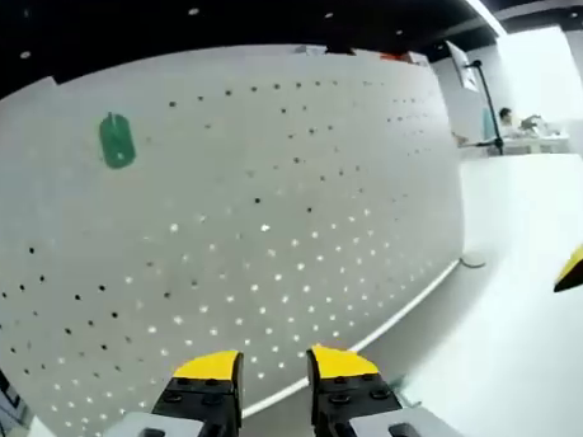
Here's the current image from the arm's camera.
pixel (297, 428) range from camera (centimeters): 22.1
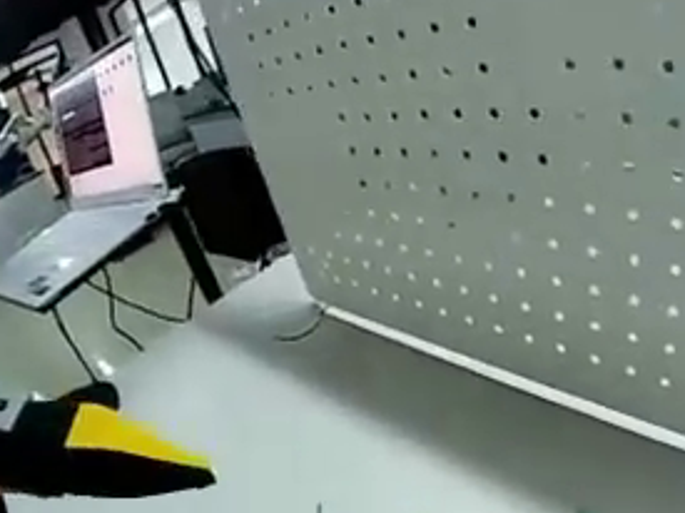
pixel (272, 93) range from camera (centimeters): 42.0
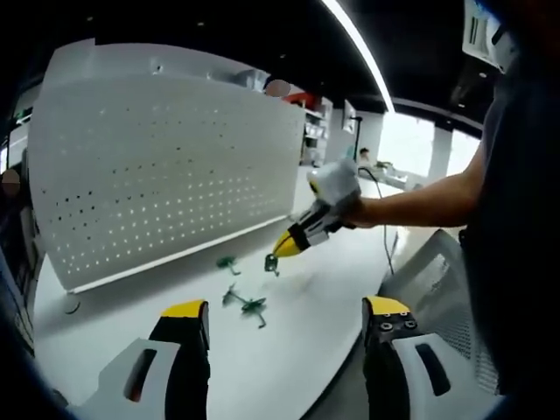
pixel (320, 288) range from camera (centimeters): 33.5
